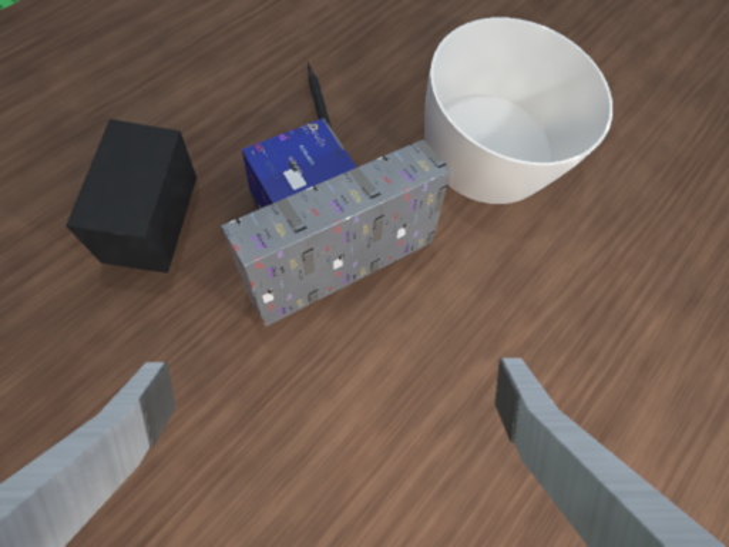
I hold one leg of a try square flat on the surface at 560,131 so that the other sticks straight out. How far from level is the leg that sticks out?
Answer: 12 deg.
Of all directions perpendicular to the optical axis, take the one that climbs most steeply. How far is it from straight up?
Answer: 67 deg.
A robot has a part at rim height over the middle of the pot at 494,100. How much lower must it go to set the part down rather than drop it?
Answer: 0.079 m.
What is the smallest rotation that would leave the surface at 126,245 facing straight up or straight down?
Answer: 90 deg.
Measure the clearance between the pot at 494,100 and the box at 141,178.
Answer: 0.203 m.
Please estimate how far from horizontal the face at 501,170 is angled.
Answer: 84 deg.
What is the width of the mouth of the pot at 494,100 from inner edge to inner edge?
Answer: 0.155 m.
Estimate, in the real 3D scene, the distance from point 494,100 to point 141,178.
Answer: 0.353 m.
